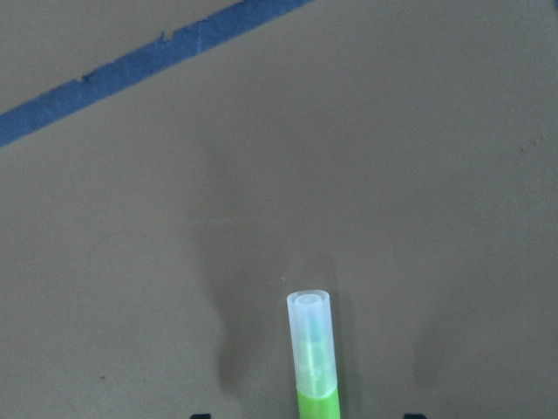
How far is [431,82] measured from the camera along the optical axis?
14.7 cm

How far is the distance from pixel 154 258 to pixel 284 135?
0.067 metres

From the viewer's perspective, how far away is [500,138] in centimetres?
15.2

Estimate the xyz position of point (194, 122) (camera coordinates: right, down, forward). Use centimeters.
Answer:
(-3.0, -3.2, 14.6)

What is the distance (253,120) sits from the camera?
147 mm

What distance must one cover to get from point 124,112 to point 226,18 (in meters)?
0.049

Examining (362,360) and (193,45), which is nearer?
(193,45)

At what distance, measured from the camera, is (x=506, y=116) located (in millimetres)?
151

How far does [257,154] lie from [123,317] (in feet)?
0.267

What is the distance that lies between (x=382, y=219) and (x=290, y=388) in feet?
0.256

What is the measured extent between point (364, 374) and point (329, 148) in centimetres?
9.2

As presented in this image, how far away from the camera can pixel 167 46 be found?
0.142 metres

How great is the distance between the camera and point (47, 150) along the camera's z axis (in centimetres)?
14.5

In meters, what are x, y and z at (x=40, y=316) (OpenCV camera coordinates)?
(-0.092, 0.040, 0.155)

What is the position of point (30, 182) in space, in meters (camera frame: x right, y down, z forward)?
(-0.090, -0.011, 0.147)

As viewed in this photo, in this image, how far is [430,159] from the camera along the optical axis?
5.99 inches

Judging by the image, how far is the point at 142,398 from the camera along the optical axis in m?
0.163

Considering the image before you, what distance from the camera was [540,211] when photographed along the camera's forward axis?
0.516ft

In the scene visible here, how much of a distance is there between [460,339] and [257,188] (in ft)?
0.336
